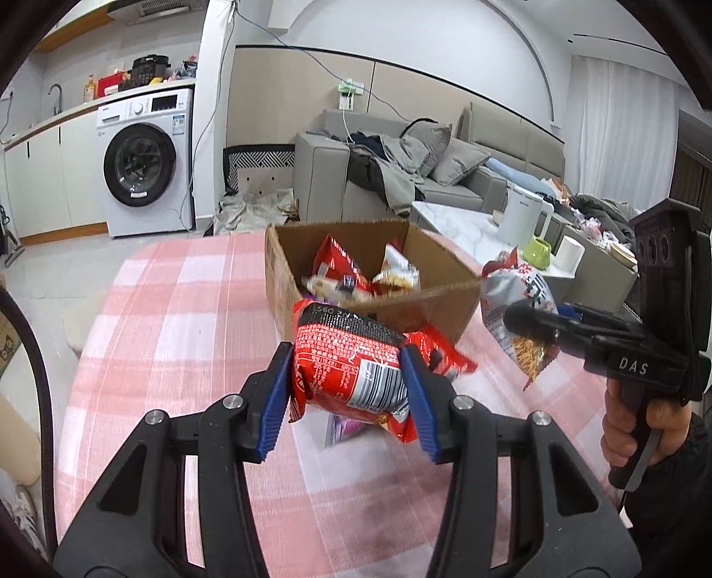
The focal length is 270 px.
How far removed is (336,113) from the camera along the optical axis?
2.141 metres

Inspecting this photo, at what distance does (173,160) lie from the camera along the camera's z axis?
1.557 meters

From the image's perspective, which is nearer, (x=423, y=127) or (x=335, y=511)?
(x=335, y=511)

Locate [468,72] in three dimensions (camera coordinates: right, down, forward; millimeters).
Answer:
(1324, -2295, 2189)

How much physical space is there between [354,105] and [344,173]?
963mm

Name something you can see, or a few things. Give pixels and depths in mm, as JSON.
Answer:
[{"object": "pink checked tablecloth", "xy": [178, 320], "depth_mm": 390}, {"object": "red bag", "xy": [336, 262], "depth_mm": 424}]

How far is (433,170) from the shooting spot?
228.6 cm

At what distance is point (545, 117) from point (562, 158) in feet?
2.681

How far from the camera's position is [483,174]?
86.79 inches

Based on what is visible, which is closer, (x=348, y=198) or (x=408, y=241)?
(x=408, y=241)

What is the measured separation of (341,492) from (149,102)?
2.249 meters

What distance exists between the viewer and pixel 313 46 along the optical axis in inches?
69.29

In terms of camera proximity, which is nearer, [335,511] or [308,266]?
[335,511]

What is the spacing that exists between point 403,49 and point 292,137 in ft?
4.751

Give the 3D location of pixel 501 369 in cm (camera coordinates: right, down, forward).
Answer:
(24.8, 14.9, 38.1)

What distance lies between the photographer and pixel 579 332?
110 millimetres

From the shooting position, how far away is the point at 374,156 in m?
1.898

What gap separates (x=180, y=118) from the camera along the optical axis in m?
1.410
